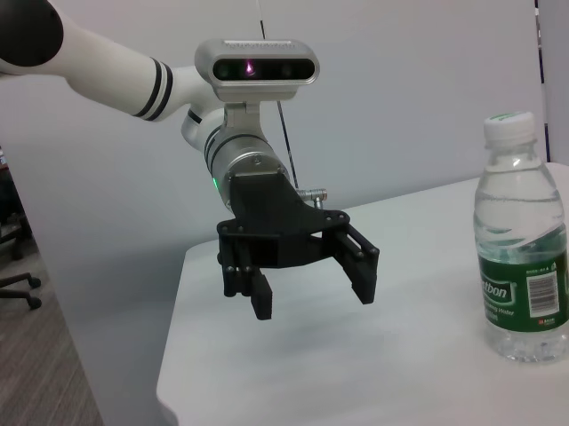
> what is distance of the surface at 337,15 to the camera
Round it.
79 cm
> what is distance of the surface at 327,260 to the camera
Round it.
66 cm
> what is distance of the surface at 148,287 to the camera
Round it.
84 cm
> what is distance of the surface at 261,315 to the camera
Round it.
34 cm
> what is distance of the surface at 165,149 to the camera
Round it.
79 cm
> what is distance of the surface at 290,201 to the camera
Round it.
39 cm
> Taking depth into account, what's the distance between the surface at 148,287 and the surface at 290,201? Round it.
52 cm
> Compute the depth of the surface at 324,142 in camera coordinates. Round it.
84 cm
